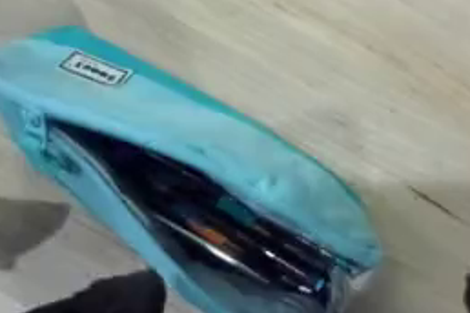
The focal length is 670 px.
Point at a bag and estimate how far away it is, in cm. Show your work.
Position in the image: (175, 197)
Opposite edges: (6, 42), (344, 301)
Size in the image = √((344 − 6)² + (301 − 42)²) = 426 px
Physical size ≈ 22.8 cm
Depth = focal length × physical size / size in the image = 670 × 22.8 / 426 = 35.9 cm
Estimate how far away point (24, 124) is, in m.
0.307
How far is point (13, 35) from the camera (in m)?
0.402
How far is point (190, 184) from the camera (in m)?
0.358
